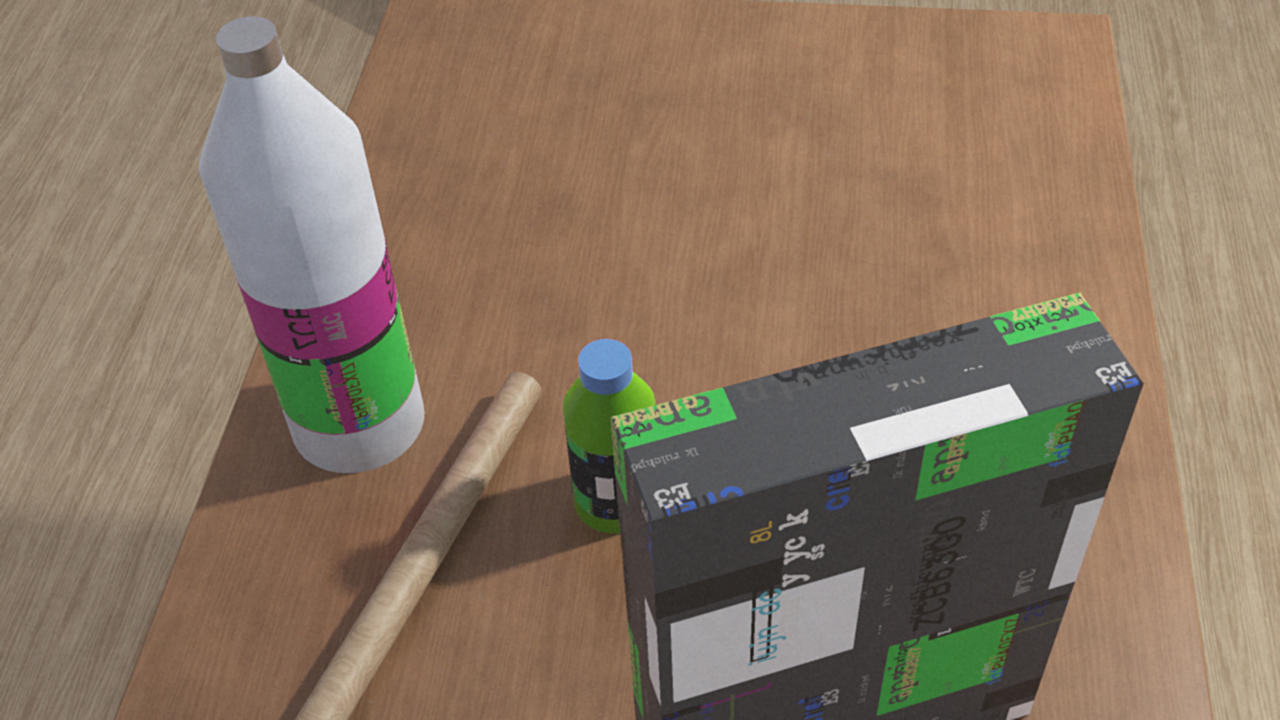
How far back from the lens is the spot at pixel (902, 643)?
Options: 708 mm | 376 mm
708 mm
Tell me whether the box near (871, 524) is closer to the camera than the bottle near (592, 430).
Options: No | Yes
Yes
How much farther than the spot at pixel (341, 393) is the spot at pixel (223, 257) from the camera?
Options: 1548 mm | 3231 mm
1548 mm
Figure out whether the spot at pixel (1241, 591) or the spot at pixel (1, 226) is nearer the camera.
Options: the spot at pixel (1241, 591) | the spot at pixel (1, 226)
the spot at pixel (1241, 591)
